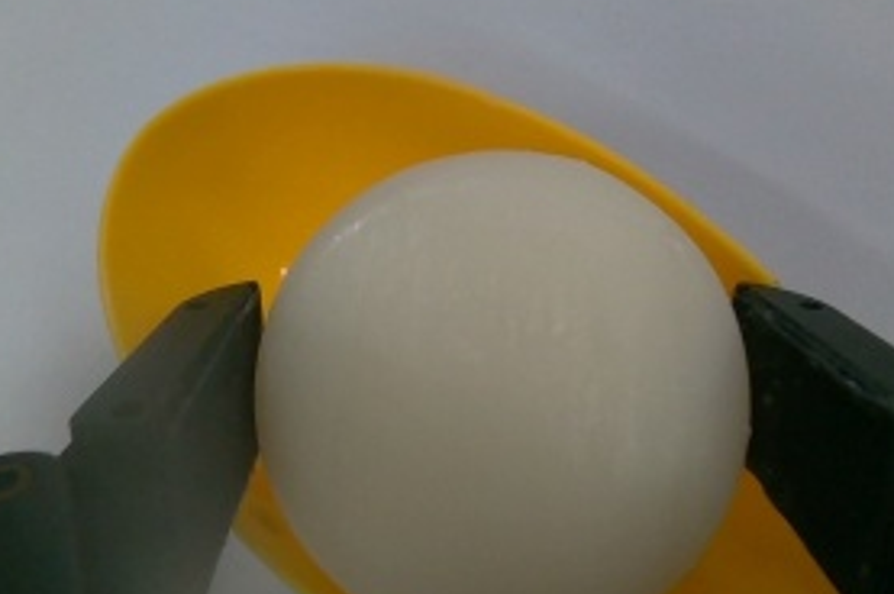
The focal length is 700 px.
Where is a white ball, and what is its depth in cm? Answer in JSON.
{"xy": [505, 379], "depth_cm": 7.3}
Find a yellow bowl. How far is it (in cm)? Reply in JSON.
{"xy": [256, 156], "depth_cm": 12.1}
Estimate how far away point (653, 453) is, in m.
0.074
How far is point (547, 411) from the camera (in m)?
0.073
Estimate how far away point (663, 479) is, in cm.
7.4
